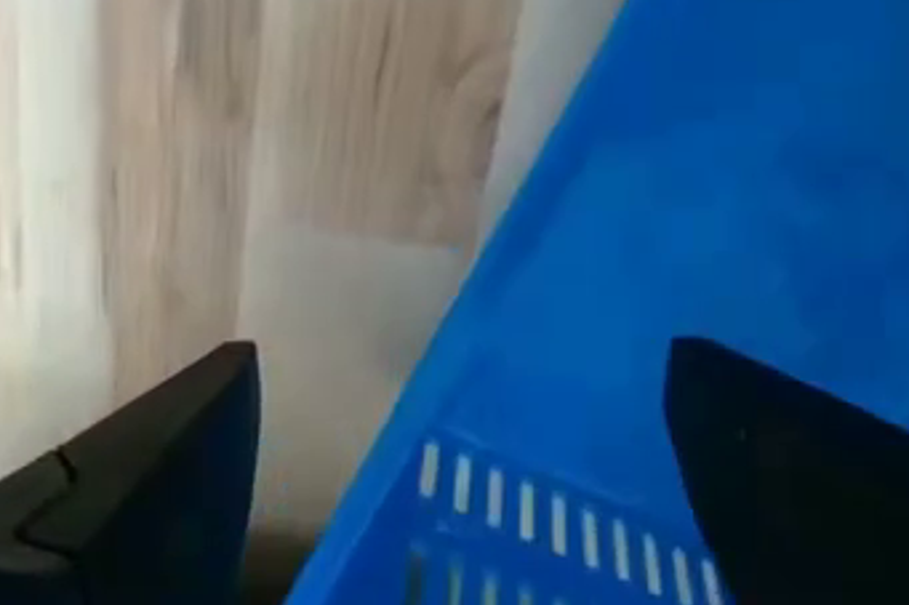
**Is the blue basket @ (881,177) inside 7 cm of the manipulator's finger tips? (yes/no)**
no

